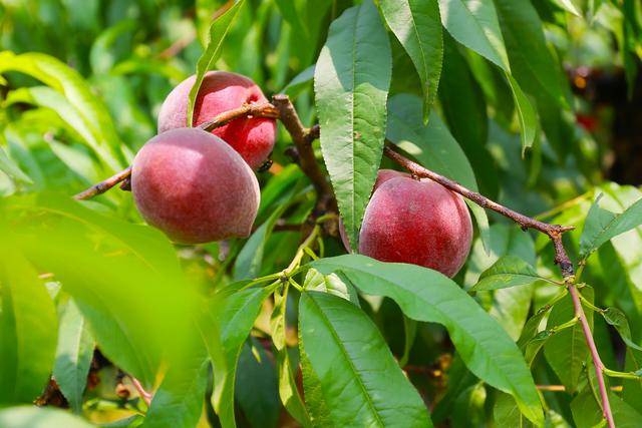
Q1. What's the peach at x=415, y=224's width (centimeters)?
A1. about 5.6 cm

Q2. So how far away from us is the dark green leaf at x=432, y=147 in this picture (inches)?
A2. about 26.8 in

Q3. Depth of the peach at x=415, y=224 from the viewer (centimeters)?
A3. about 60.5 cm

